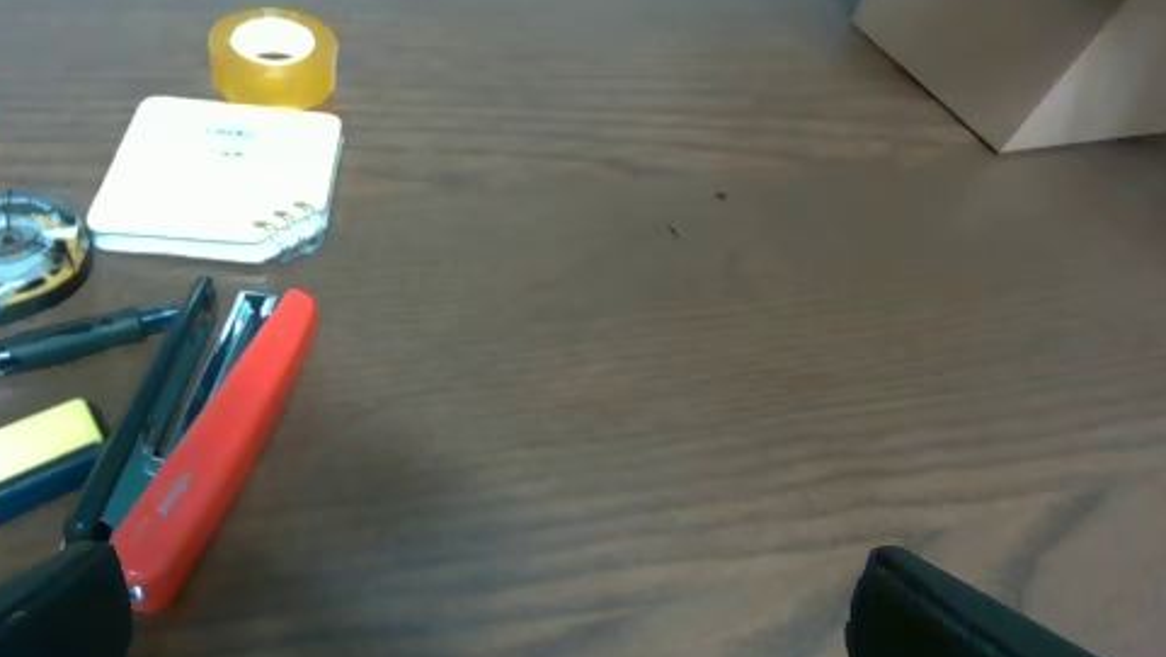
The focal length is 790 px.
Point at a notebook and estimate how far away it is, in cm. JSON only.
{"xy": [221, 175], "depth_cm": 29.2}
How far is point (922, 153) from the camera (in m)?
0.407
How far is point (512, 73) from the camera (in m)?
0.392
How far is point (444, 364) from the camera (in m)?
0.270
